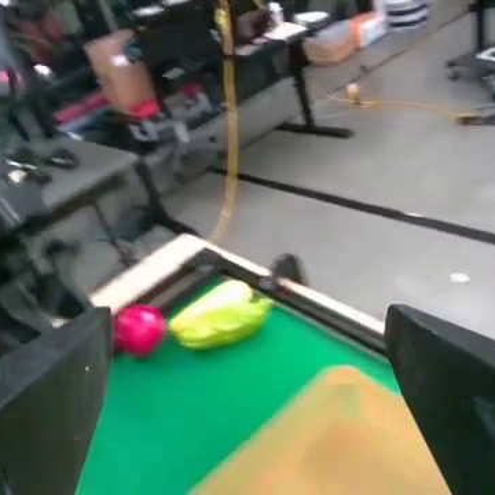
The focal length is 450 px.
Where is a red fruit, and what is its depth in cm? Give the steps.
Pixel: (138, 327)
Edges: (139, 304), (139, 356)
Apparent size = 356 - 304 = 52 px
Real size ≈ 7.3 cm
Depth = focal length × real size / apparent size = 450 × 7.3 / 52 = 63.2 cm
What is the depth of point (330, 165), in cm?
286.3
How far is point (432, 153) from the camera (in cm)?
260.1
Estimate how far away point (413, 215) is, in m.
2.166
